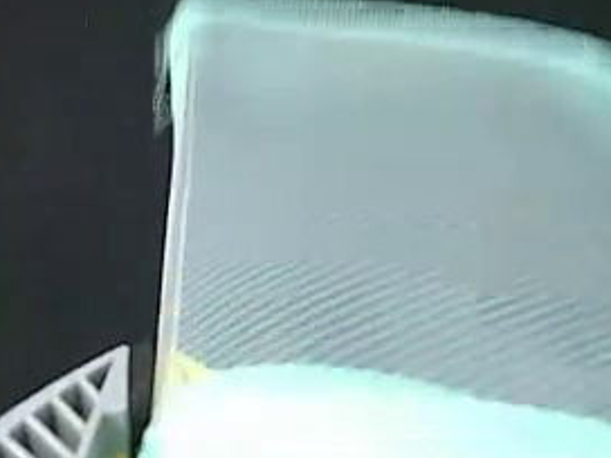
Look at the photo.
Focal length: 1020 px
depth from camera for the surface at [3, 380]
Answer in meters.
about 0.249 m
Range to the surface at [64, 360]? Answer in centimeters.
about 25.2 cm
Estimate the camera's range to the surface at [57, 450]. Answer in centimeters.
about 10.3 cm
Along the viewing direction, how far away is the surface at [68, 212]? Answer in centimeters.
about 26.4 cm
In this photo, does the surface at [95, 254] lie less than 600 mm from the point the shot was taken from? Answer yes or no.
yes
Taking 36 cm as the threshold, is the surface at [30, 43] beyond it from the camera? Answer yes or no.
no
